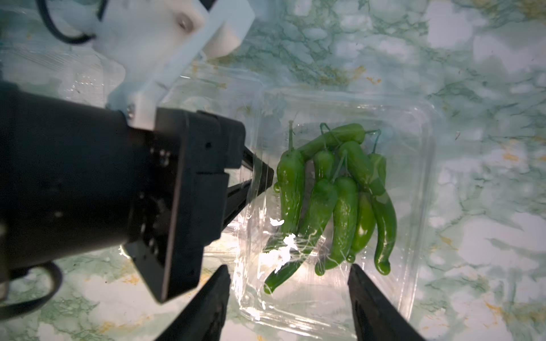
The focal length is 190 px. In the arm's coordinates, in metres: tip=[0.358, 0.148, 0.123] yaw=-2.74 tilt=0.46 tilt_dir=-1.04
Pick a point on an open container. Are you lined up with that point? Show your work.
Open container: pixel (419, 177)
Spot straight below the gripper: (288, 227)
Gap right in the picture ≈ 0.132 m
Gap up in the picture ≈ 0.042 m
Picture right, in the arm's axes = (cos(yaw), sin(yaw)) = (cos(-2.74), sin(-2.74)) = (-0.920, -0.391)
Picture up, in the arm's axes = (-sin(yaw), cos(yaw)) = (0.391, -0.920)
Move = gap right × picture right + gap up × picture up = 0.132 × (-0.920, -0.391) + 0.042 × (0.391, -0.920) = (-0.105, -0.090) m
Target = tip + move = (0.358, 0.148) + (-0.105, -0.090) = (0.253, 0.058) m
Length of the move = √((-0.105)² + (-0.090)²) = 0.138 m
Lined up (within 0.02 m)? 0.138 ≥ 0.02, so no
